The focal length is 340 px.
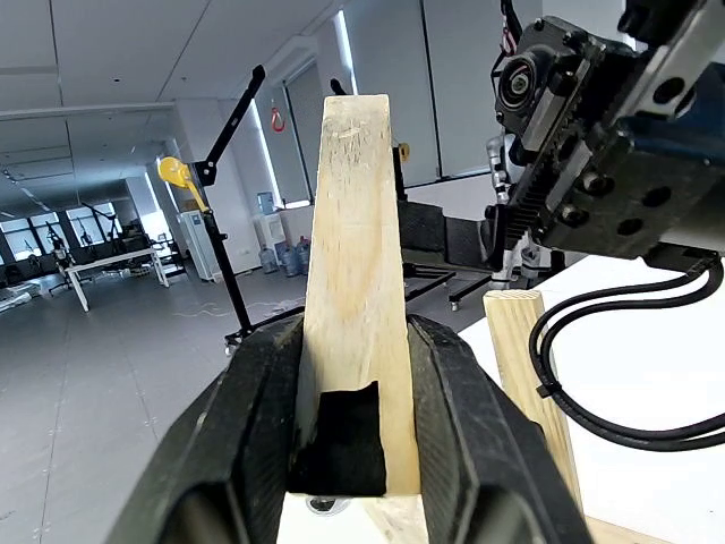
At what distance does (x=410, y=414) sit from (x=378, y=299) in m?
0.029

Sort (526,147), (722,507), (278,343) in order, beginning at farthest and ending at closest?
(722,507) → (526,147) → (278,343)

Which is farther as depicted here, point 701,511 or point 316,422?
point 701,511

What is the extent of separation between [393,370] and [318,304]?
0.027 meters

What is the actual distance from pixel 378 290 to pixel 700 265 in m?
0.125

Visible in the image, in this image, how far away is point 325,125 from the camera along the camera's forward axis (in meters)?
0.131

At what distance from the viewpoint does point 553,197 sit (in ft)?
0.325

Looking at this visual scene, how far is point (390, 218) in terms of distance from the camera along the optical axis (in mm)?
105

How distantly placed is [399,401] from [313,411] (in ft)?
0.067

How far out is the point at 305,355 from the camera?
0.291ft

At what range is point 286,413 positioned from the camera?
0.073 metres

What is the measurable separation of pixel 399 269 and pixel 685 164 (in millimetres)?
70

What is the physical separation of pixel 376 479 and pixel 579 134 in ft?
0.360

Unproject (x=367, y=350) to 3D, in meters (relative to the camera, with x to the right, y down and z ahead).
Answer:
(0.001, 0.014, 0.086)

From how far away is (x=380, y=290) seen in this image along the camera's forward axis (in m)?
0.091

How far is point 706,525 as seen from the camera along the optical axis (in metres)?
0.279

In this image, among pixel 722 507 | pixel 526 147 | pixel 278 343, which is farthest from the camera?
pixel 722 507

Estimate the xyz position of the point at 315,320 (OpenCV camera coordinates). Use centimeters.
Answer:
(-1.3, 0.6, 9.3)

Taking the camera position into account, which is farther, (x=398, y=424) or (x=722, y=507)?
(x=722, y=507)

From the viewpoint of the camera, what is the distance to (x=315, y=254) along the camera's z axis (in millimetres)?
104

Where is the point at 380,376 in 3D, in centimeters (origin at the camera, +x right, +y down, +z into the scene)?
(0.4, 2.0, 8.4)

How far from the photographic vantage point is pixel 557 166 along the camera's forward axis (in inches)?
4.45
